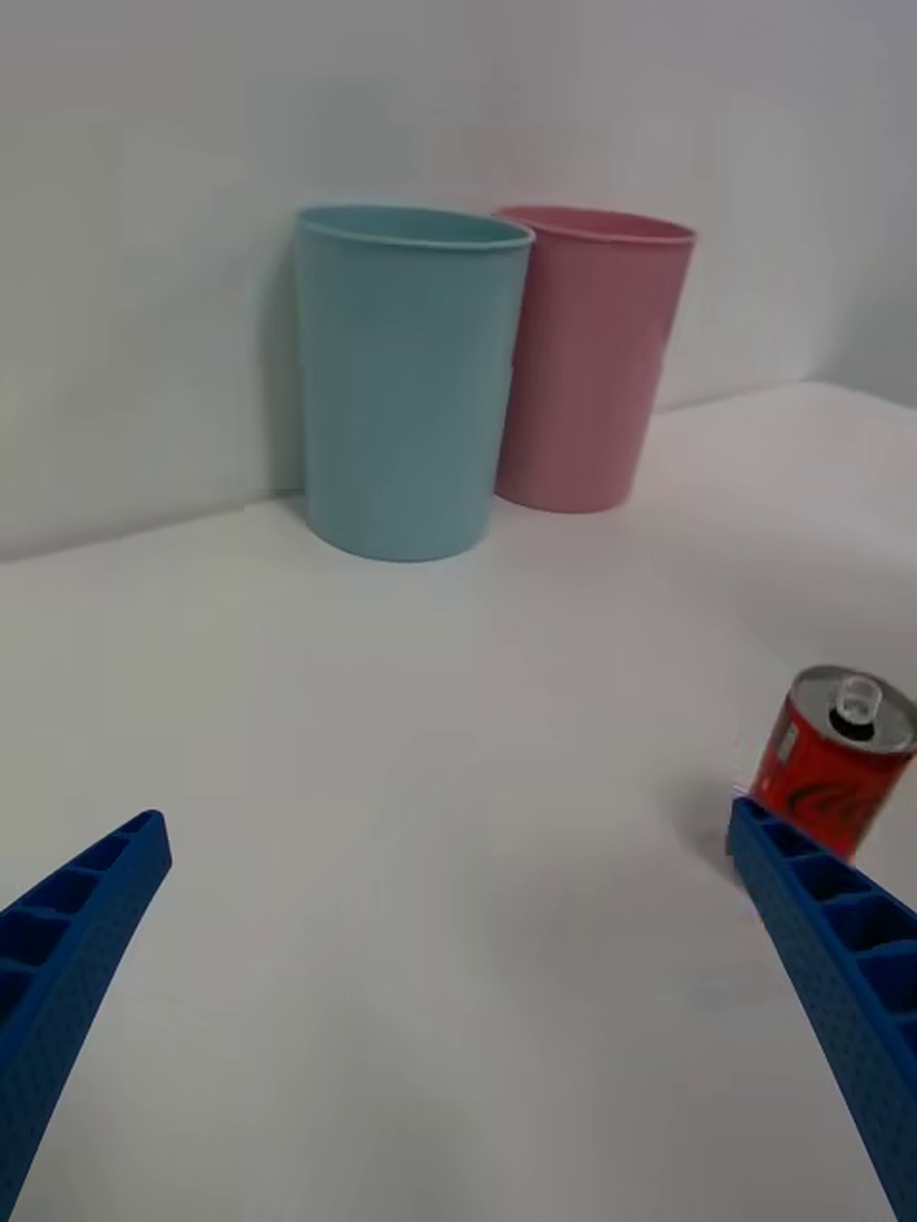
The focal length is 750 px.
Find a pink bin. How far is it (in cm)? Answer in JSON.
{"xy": [597, 312], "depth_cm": 55.6}
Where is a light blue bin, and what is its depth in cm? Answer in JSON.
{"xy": [405, 350], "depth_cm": 47.1}
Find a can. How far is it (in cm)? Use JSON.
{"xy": [831, 753], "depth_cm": 29.2}
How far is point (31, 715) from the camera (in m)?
0.400
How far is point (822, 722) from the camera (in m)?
0.298
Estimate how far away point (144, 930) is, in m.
0.303
